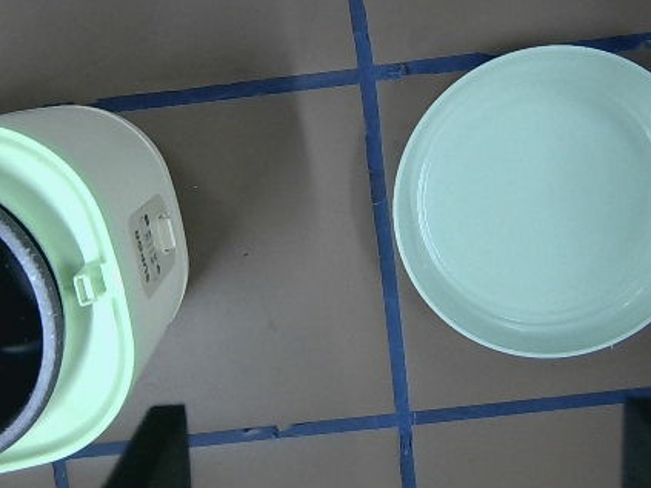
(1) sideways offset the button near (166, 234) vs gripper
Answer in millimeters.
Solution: Left 113 millimeters.
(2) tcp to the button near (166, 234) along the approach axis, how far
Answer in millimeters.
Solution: 232 millimeters.
